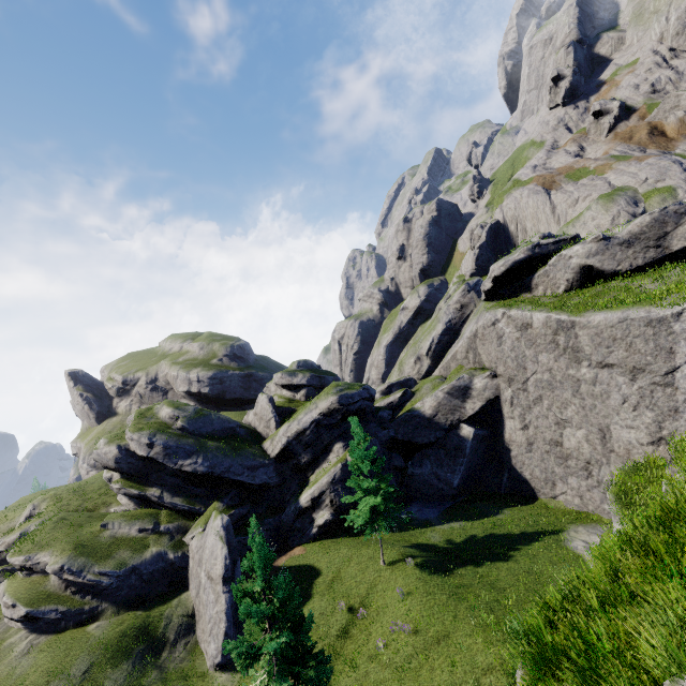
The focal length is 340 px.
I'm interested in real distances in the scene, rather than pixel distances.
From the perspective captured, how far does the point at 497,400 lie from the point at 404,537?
15984 millimetres

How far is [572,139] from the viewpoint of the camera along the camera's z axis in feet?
208

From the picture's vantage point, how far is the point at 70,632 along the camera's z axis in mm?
24672

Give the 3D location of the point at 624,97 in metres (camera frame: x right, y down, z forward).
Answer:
(51.42, -44.96, 62.69)

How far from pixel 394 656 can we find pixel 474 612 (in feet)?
16.0

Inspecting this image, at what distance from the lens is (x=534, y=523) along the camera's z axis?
27359 millimetres

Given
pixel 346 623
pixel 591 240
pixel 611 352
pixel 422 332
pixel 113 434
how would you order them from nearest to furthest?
pixel 346 623 → pixel 611 352 → pixel 591 240 → pixel 113 434 → pixel 422 332

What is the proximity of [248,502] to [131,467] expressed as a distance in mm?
11880

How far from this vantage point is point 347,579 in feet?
82.1

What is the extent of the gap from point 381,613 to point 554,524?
50.2ft

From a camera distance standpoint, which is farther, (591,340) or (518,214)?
(518,214)

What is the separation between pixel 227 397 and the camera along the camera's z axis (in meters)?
56.8

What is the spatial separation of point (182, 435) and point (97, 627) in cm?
1448

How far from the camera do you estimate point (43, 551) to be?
1115 inches

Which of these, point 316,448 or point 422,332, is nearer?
point 316,448

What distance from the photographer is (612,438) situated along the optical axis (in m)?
24.2

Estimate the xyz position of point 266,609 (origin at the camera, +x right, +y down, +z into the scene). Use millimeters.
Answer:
(-2873, 9986, 12859)

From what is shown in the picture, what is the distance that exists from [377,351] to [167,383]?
39.1 meters

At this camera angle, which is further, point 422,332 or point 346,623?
point 422,332

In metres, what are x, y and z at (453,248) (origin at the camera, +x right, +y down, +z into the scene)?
(24.60, -21.04, 76.06)

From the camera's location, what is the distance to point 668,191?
39.2 metres

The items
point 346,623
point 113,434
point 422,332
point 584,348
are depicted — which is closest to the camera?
point 346,623

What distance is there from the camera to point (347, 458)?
31.0 meters
